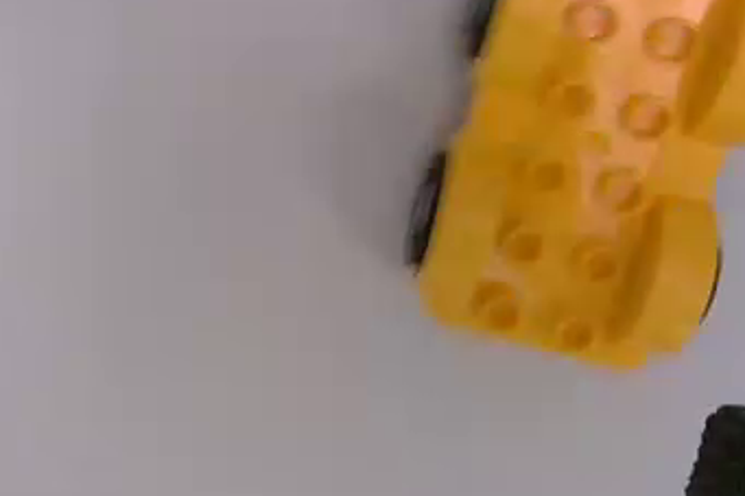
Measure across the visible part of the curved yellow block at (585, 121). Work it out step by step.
Real size ≈ 5.0 cm
Edge pixels: (475, 90), (721, 161)
Size in pixels = sqrt((721 - 475)^2 + (161 - 90)^2) = 256 px
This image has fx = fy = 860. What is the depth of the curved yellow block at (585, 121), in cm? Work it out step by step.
Depth = focal length * real size / size in pixels = 860 * 5.0 / 256 = 16.8 cm
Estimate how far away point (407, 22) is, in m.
0.190
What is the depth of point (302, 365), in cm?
21.4
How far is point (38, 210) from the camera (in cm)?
21.4
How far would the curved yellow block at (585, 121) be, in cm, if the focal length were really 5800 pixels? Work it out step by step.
Depth = focal length * real size / size in pixels = 5800 * 5.0 / 256 = 113.3 cm
